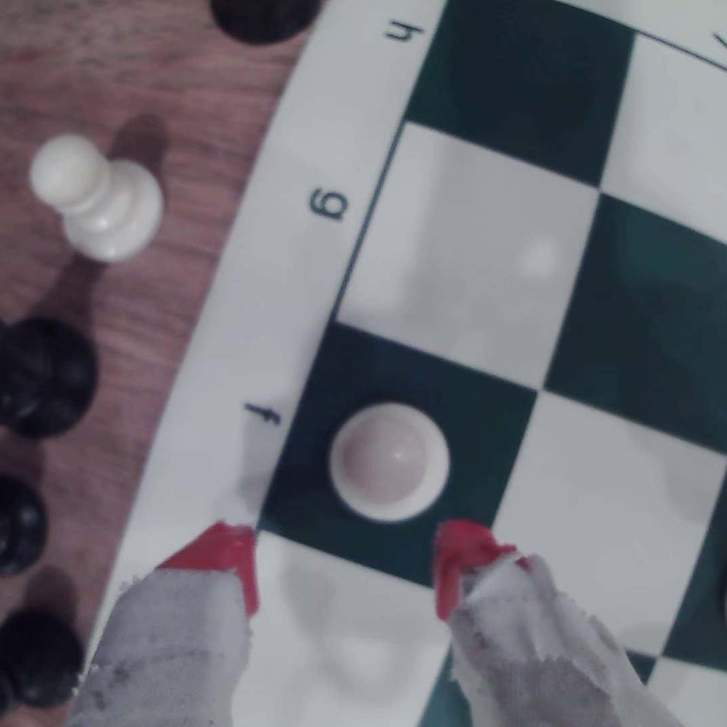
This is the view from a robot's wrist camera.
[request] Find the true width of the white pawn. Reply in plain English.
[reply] Somewhere near 0.019m.
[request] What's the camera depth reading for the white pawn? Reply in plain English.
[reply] Depth: 0.127m.
